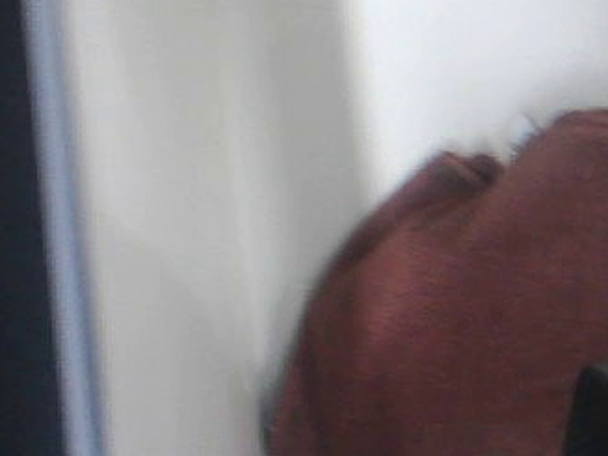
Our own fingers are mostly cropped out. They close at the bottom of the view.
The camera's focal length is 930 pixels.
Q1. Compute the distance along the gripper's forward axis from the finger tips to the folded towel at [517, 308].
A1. Around 0.234m.

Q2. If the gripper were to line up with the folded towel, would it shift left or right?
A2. Right.

